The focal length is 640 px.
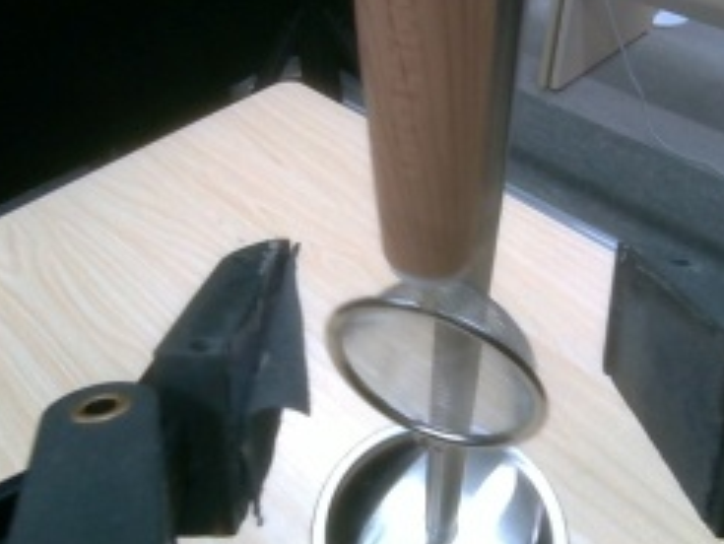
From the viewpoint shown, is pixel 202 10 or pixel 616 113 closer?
pixel 202 10

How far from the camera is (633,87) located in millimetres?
1961

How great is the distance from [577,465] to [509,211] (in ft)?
0.79

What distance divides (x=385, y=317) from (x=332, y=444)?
0.25 meters

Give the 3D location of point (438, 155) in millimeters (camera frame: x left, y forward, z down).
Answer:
(-16, 130, -24)

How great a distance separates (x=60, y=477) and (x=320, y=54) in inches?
59.36

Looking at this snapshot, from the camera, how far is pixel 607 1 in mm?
1863

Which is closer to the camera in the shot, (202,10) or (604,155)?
(202,10)

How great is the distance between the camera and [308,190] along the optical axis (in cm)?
59.7

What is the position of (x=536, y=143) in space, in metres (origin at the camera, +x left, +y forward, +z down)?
(-0.497, 1.789, -0.366)

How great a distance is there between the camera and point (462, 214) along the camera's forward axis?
0.14 m

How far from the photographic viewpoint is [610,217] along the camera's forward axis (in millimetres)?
1573

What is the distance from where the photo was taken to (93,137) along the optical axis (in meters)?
1.00

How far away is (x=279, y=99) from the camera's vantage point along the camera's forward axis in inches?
27.77

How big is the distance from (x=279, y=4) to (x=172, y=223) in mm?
847

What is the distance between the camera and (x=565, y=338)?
47.0cm

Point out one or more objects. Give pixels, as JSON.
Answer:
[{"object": "little strainer", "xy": [438, 368]}]

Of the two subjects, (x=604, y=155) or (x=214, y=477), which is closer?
(x=214, y=477)
